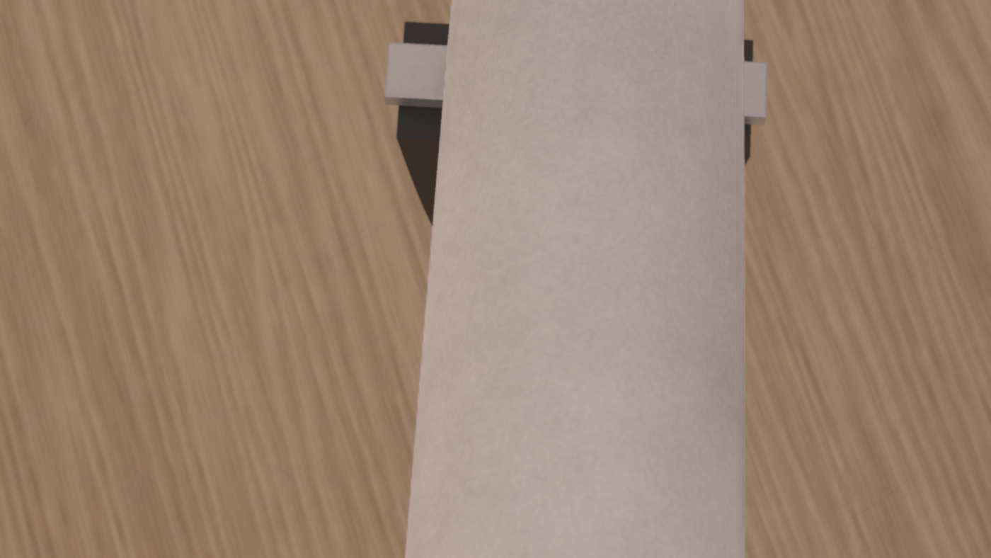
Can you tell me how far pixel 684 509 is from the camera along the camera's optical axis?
0.347 metres

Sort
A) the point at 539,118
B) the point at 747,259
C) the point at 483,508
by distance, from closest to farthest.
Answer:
1. the point at 483,508
2. the point at 539,118
3. the point at 747,259

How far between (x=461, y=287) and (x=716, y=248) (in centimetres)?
3.7

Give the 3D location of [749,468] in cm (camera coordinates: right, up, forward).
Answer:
(17.8, -13.2, 186.5)

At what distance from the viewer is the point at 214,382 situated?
188.0cm

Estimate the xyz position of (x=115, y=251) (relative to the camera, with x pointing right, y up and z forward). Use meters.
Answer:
(-0.273, 0.020, 1.914)

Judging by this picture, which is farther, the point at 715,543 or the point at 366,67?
the point at 366,67

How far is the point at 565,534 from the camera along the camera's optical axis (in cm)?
33.9

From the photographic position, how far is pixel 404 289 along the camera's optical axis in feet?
6.259

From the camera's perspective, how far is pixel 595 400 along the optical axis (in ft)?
1.153

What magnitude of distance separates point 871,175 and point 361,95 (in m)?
0.378

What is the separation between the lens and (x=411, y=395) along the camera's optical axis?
188.0cm

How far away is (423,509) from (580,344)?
30mm

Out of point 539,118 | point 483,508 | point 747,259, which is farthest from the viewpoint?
point 747,259

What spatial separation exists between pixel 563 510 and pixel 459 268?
0.048 metres

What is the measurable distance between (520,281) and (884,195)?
160.1cm

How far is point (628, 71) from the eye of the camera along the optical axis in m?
0.385

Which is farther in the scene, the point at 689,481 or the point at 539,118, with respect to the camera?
the point at 539,118

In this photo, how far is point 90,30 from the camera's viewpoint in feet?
6.481

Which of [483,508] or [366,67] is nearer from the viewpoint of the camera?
[483,508]

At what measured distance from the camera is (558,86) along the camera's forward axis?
15.10 inches

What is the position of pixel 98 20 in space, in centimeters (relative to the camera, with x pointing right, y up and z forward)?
(-29.4, 19.2, 197.9)

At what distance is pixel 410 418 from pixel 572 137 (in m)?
1.502
